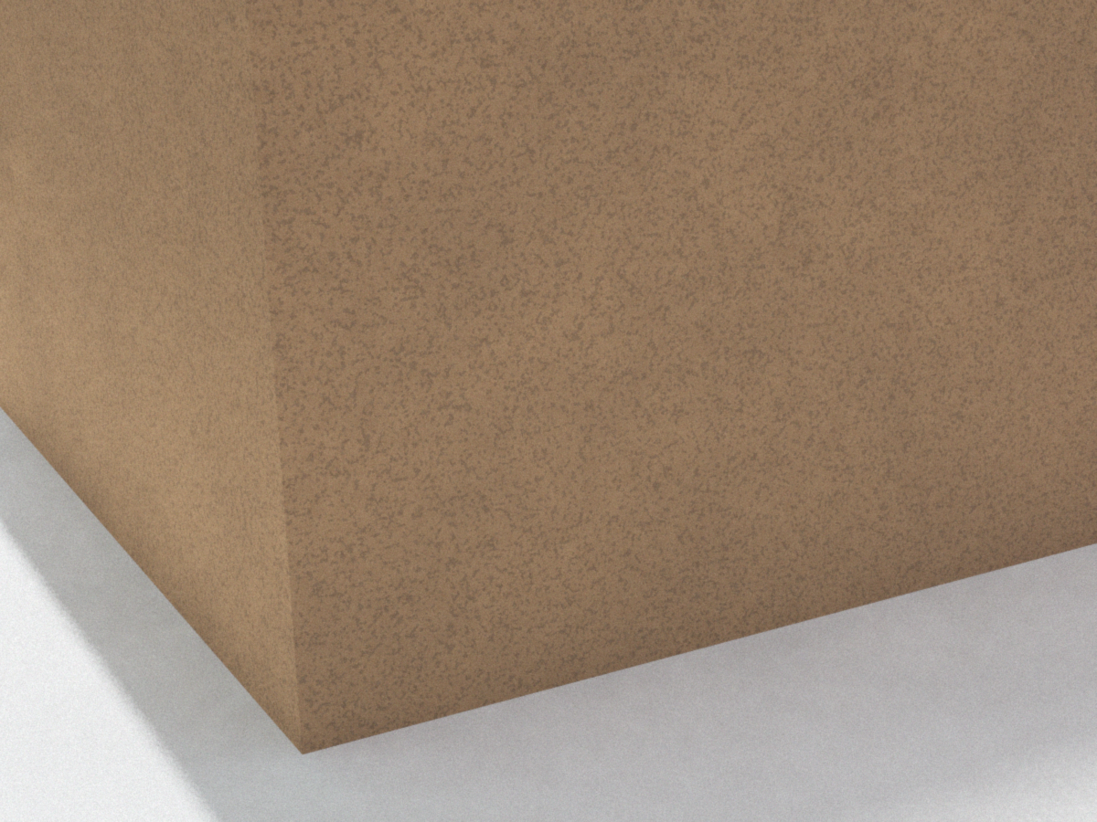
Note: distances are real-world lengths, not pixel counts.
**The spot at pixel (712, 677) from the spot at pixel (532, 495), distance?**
About 0.086 meters apart.

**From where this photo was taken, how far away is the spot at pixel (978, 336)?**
Roughly 0.638 meters from the viewpoint.

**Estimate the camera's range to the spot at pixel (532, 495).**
The depth is 0.570 meters.

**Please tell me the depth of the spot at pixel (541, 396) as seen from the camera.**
That's 0.562 meters.

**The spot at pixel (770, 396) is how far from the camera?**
Looks like 0.603 meters.

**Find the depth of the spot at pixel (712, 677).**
It's 0.598 meters away.

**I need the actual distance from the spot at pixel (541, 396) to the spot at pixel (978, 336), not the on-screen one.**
It comes to 0.166 meters.

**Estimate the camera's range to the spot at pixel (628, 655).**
That's 0.604 meters.

